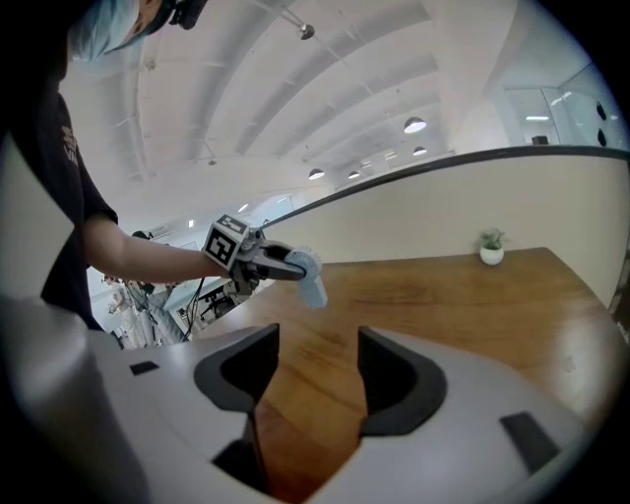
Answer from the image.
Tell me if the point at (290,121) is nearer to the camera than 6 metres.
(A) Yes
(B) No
(A) Yes

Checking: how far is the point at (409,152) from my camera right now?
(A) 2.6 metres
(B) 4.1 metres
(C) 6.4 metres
(B) 4.1 metres

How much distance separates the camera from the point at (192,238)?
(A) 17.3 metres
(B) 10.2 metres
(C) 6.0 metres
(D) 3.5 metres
(D) 3.5 metres

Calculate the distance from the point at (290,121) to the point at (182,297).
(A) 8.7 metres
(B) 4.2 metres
(B) 4.2 metres

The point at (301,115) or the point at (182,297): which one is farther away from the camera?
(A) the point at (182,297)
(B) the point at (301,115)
(B) the point at (301,115)

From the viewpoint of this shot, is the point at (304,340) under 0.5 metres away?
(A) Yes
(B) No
(A) Yes

